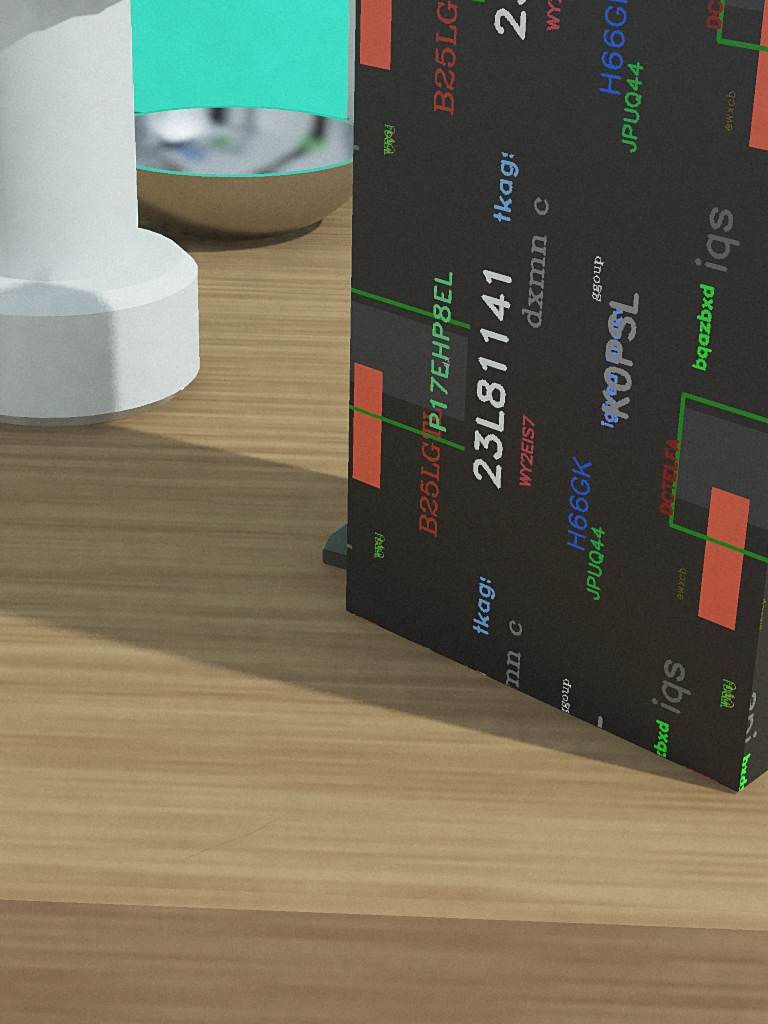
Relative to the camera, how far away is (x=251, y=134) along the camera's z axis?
67.1cm

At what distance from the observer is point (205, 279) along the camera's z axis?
0.582 meters

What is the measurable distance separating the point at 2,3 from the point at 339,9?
2.145 ft

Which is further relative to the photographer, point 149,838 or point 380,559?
point 380,559

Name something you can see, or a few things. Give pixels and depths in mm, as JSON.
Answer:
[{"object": "bowl", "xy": [238, 153], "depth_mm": 670}]

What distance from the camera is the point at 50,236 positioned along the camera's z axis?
461 mm

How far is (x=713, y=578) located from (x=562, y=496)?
0.109ft

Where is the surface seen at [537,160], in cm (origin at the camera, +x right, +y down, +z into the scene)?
(2.6, -6.0, 31.3)

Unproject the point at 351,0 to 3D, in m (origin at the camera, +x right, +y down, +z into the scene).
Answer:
(-0.012, -0.182, 0.656)

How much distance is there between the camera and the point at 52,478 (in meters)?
0.441

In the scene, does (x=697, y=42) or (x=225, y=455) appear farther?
(x=225, y=455)

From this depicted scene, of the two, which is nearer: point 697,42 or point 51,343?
point 697,42

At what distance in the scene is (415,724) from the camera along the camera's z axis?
34.4 cm

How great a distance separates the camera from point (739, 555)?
1.014 feet

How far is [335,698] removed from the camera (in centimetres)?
35.2

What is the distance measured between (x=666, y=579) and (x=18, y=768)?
11.9 centimetres

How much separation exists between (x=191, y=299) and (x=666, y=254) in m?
0.206

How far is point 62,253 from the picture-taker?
46.3 cm
